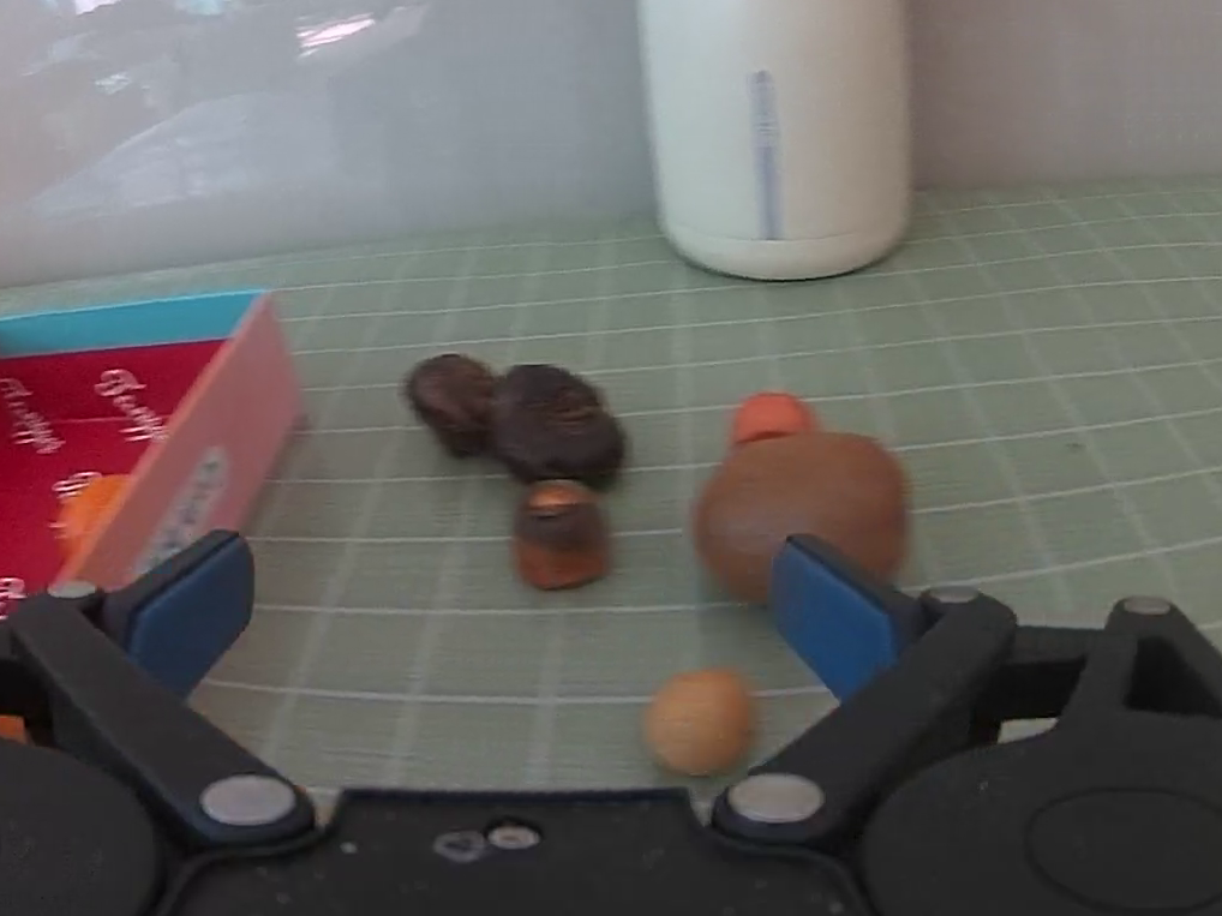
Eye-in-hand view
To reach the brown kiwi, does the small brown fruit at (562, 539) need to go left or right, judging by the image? right
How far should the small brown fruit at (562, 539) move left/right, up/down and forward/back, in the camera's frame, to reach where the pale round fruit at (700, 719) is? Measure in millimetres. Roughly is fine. right 28 mm / down 27 mm / back 68 mm
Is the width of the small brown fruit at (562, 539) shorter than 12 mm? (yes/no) no
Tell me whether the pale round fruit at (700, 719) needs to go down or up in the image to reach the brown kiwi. up
